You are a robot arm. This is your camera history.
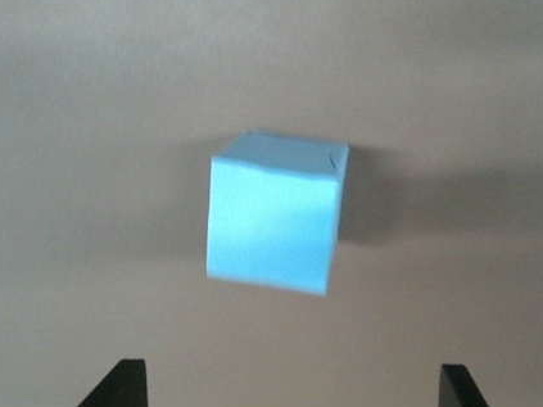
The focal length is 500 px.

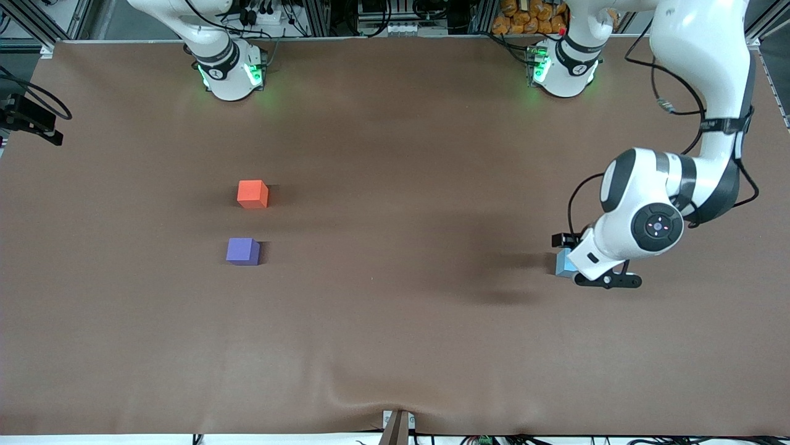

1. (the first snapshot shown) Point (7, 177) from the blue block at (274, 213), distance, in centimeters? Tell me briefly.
About 18.7 centimetres, straight-line.
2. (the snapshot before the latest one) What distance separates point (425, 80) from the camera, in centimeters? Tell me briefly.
Depth: 24.6 centimetres.
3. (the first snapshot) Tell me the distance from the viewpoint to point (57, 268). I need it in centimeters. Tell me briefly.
It's about 33.4 centimetres away.
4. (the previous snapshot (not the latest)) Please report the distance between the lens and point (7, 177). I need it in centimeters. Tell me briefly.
About 31.7 centimetres from the camera.
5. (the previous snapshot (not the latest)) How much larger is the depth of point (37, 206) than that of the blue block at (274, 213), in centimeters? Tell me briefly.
Point (37, 206) sits 9.8 centimetres further back.
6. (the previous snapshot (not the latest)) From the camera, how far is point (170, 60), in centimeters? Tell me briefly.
27.1 centimetres, roughly.
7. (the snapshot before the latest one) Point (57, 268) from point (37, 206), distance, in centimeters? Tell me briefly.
Close to 4.3 centimetres.
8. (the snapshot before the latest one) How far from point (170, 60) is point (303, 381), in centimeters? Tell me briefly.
About 21.5 centimetres apart.
